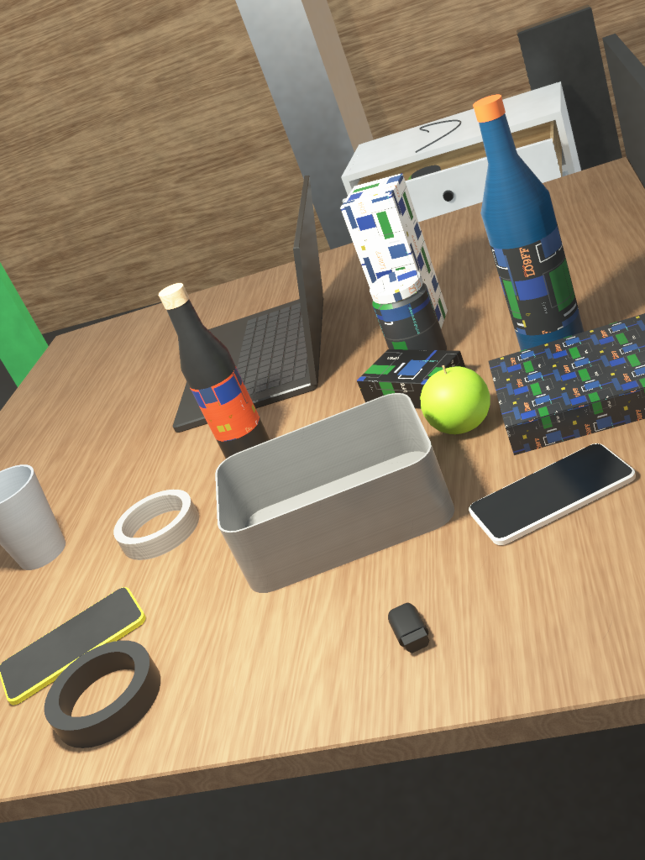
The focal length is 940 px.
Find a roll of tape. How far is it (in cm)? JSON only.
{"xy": [114, 713], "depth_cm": 81.2}
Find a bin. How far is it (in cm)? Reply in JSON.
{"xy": [323, 473], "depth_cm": 102.9}
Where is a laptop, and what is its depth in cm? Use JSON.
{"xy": [275, 333], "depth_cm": 142.0}
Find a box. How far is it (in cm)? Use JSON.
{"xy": [406, 372], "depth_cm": 111.2}
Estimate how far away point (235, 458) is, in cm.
100.6
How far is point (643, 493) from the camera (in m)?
0.841
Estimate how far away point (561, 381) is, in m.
0.977
